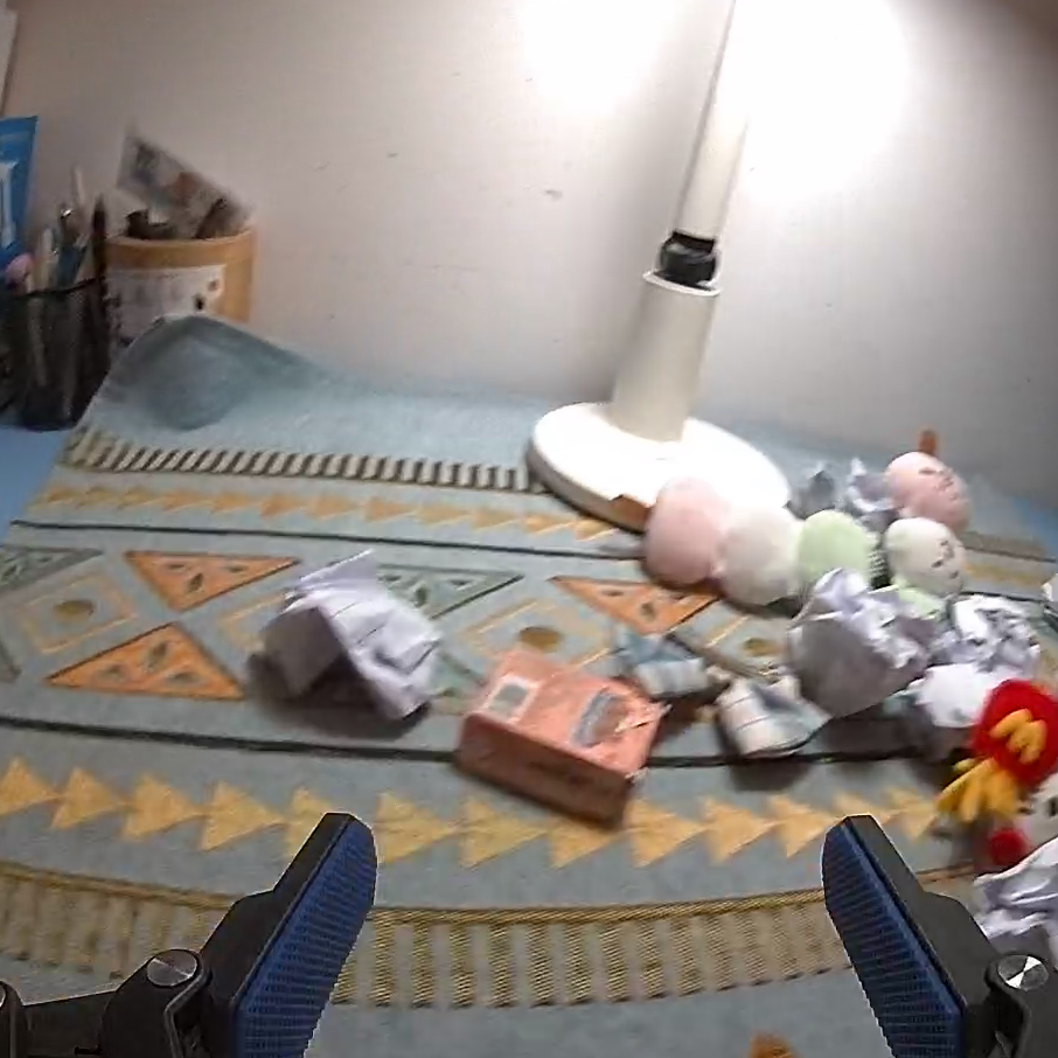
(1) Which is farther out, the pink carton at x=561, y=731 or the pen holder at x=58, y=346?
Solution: The pen holder
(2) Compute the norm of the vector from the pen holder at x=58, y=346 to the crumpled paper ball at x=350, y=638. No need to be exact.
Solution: Approximately 33 centimetres
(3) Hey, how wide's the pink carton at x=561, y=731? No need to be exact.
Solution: Approximately 6 centimetres
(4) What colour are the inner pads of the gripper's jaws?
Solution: Dark blue
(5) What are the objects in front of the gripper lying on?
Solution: A patterned cloth or mat
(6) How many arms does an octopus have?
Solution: Eight
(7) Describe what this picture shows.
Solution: A gripper reaches over a patterned cloth scattered with crumpled paper, a small box and soft plush toys, with a white lamp and pen holders near the wall.
